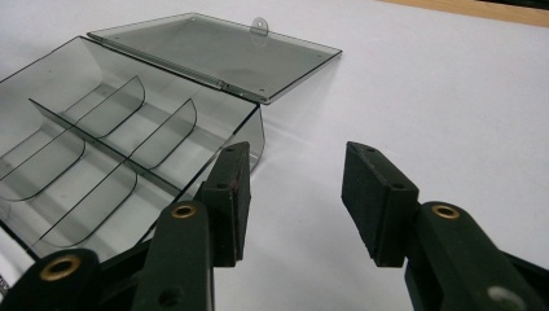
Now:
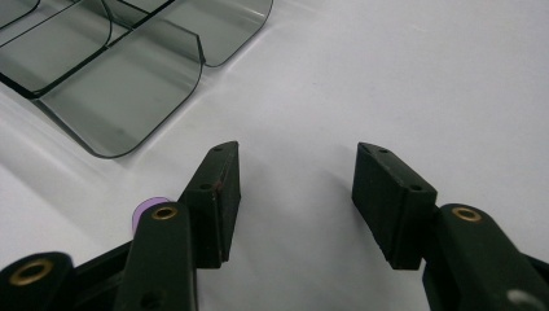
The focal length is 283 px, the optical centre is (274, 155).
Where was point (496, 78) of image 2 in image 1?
[461, 204]
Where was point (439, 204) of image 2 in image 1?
on the gripper
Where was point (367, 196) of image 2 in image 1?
on the gripper
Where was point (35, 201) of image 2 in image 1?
out of view
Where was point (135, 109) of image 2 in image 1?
hidden
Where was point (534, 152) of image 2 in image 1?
hidden
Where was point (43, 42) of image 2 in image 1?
[86, 189]
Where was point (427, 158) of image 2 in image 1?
[396, 296]
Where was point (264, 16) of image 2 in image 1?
[259, 150]
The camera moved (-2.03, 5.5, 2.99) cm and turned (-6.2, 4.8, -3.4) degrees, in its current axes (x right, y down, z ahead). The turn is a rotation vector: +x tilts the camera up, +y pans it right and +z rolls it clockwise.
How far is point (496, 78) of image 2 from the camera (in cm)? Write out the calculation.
Match in image 1: (461, 204)
Lens distortion: small
With the camera's turn undone = (461, 204) rotated by (6.2, -4.8, 3.4) degrees = (424, 181)
Parallax in y = 181 - 78 = 103 px
Pixels from centre = 181 - 155 = 26 px
Depth = (focal length * move down - pixels from centre * move ahead) / parallax = (283 * 5.5 - 26 * 2.99) / 103 = (1556.5 - 77.74) / 103 = 1478.76 / 103 = 14.4 cm
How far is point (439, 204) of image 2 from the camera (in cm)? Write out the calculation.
Match in image 1: it moves with the camera, so can't triangulate
Depth: about 10.8 cm
